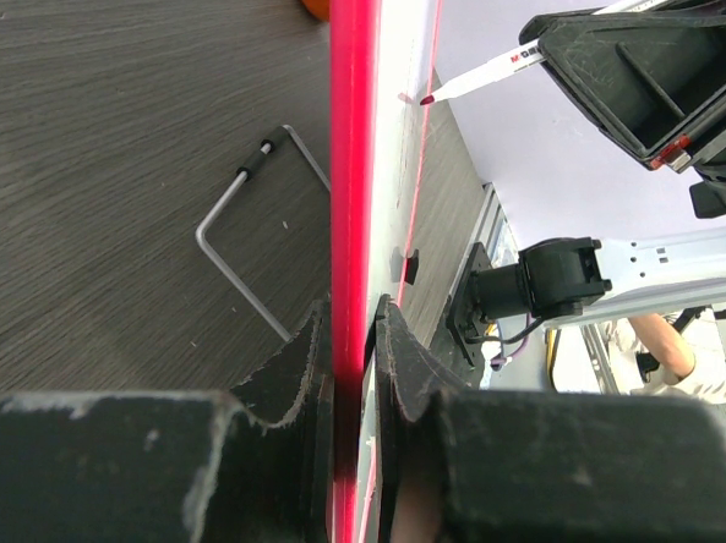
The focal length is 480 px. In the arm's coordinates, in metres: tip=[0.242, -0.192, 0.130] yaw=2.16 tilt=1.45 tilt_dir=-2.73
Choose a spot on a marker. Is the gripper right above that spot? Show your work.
Marker: pixel (465, 83)
Where the gripper would land: (130, 368)
Error right in the picture ~ 0.047 m
Error up in the picture ~ 0.119 m
Picture right, in the arm's axes = (cos(yaw), sin(yaw)) = (cos(2.16), sin(2.16)) = (-0.556, 0.831)
Picture up, in the arm's axes = (-sin(yaw), cos(yaw)) = (-0.831, -0.556)
Move = error right * picture right + error up * picture up = 0.047 * (-0.556, 0.831) + 0.119 * (-0.831, -0.556) = (-0.125, -0.027) m
New position = tip + move = (0.242, -0.192) + (-0.125, -0.027) = (0.117, -0.219) m
Distance to move = sqrt((-0.125)**2 + (-0.027)**2) = 0.128 m
Lined up (within 0.02 m)? 0.128 >= 0.02, so no
